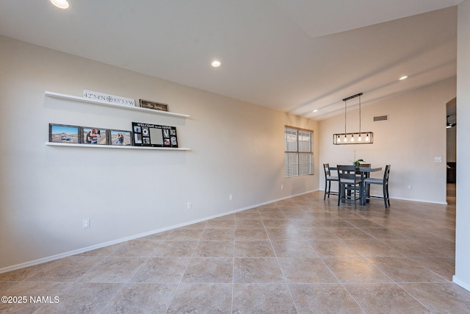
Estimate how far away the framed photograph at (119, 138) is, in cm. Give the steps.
Endpoints: (109, 137), (132, 139)
Actual span ≈ 32.9 cm
Apparent span = √((132 − 109)² + (139 − 137)²) = 23 px
Focal length ≈ 180 px
Distance from the camera = focal length × actual span ÷ apparent span = 180 × 32.9 ÷ 23 = 257.5 cm
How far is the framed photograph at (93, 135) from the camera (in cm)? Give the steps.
Endpoints: (80, 135), (107, 136)
Actual span ≈ 35.7 cm
Apparent span = √((107 − 80)² + (136 − 135)²) = 27 px
Distance from the camera = focal length × actual span ÷ apparent span = 180 × 35.7 ÷ 27 = 238.0 cm
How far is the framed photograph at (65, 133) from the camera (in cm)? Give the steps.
Endpoints: (48, 133), (79, 133)
Actual span ≈ 37.6 cm
Apparent span = 79 − 48 = 31 px
Distance from the camera = focal length × actual span ÷ apparent span = 180 × 37.6 ÷ 31 = 218.3 cm
